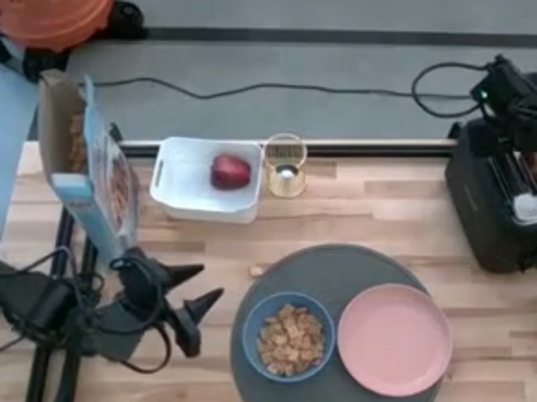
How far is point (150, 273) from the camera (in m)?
0.772
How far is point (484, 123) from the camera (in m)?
0.918
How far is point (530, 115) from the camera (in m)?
0.756
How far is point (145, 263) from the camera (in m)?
0.782
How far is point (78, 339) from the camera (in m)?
0.735
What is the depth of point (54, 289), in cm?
74.8
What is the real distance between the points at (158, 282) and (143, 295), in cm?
2.8
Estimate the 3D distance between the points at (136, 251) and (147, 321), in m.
0.115
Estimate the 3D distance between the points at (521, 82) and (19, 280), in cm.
70.1
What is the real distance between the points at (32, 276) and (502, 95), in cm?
66.1
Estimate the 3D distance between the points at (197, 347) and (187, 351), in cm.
1.3
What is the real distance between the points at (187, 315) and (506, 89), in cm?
52.8
